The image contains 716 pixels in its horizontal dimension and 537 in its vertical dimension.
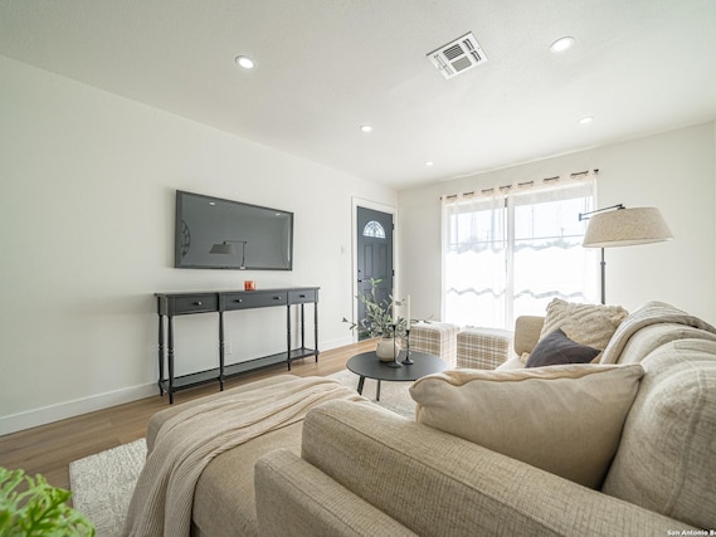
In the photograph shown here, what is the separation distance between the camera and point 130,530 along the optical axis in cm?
121

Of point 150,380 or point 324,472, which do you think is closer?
point 324,472

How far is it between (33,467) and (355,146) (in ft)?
11.6

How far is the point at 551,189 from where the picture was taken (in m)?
3.68

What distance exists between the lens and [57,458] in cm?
188

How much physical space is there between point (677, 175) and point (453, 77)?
2.69 m

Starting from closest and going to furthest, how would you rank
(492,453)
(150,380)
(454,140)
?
(492,453) < (150,380) < (454,140)

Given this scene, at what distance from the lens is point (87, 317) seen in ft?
8.13

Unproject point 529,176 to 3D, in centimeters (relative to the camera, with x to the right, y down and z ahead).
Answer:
(226, -121, 388)

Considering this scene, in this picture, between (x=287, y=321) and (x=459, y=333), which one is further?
(x=287, y=321)

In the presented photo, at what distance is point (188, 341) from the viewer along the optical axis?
2.96m

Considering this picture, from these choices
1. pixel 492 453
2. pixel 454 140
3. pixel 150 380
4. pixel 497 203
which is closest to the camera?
pixel 492 453

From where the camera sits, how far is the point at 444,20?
5.69ft

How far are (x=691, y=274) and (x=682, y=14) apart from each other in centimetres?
247

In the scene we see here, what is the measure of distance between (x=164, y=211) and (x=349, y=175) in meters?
2.50

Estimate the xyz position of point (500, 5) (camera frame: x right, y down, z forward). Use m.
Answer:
(0.79, -1.44, 1.63)

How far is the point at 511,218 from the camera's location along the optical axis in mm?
4014

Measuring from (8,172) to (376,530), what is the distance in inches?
123

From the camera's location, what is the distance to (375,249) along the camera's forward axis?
4975 mm

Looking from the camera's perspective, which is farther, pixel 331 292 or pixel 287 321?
pixel 331 292

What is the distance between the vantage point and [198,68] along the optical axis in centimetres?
222

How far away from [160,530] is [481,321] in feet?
13.2

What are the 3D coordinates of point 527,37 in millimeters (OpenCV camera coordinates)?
(1056, -1432, 1824)
